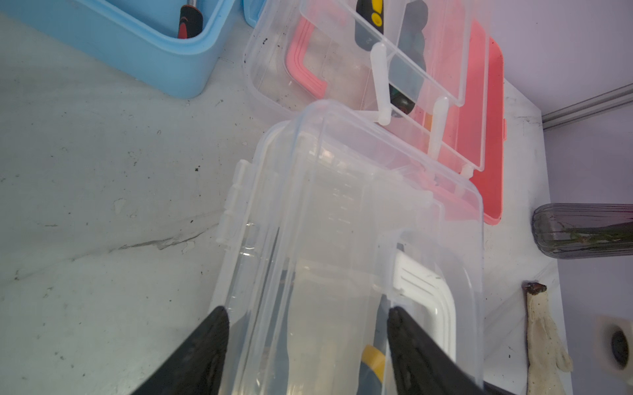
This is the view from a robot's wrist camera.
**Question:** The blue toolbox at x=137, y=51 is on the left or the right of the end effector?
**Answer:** Left, judging by the image.

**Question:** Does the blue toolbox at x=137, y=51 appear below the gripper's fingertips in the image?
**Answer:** No.

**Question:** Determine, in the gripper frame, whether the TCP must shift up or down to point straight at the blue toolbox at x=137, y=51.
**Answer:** Go up.

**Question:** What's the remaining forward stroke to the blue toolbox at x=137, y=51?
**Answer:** Still 10.8 cm.

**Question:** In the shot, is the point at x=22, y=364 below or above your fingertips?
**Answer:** The point at x=22, y=364 appears below the fingertips in the shot.

